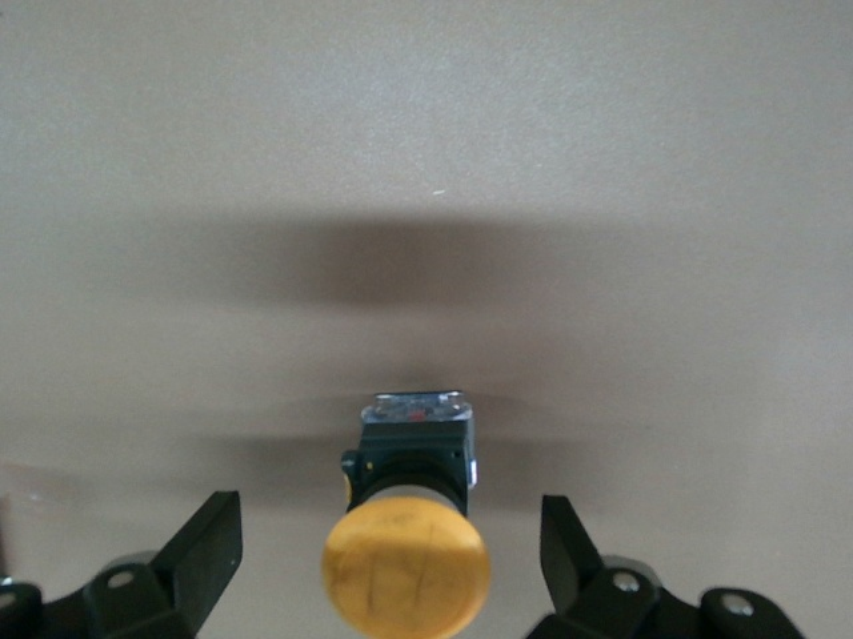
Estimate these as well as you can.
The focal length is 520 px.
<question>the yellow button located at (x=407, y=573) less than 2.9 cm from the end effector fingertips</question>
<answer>No.</answer>
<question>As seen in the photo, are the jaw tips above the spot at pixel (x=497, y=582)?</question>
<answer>Yes.</answer>
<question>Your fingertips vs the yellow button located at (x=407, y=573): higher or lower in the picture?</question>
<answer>Higher.</answer>
